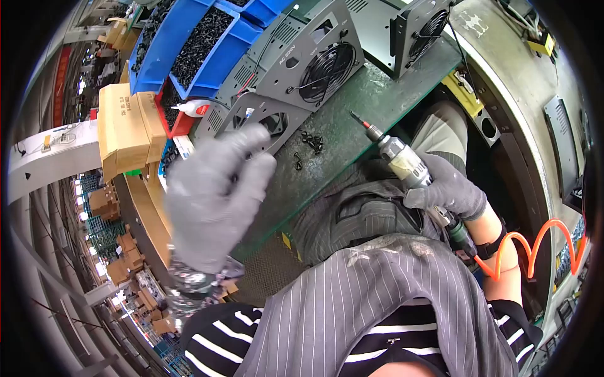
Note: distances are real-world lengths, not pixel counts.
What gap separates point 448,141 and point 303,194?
13.89 inches

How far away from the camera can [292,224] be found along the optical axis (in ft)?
1.704

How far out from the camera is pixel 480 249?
0.661 feet

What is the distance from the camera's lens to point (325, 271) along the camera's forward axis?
0.732ft

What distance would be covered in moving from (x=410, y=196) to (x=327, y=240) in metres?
0.215

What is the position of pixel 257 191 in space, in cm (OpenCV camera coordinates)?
(-3.8, -0.2, 15.5)

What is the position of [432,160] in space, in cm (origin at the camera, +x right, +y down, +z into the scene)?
(17.5, -4.6, 21.9)

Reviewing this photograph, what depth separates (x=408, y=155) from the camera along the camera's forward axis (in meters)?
0.224

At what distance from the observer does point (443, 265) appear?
0.607ft

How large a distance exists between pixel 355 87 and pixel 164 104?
481 mm

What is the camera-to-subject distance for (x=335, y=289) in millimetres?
208

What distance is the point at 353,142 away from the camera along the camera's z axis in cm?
27.5

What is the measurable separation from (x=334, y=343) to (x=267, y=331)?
0.071 meters

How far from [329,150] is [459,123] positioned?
1.166 feet

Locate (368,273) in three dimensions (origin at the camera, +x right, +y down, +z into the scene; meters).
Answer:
(0.076, 0.093, 0.205)

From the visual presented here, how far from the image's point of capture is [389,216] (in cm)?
32.9

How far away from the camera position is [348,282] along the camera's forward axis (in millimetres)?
214

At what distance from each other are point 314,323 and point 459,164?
433 millimetres
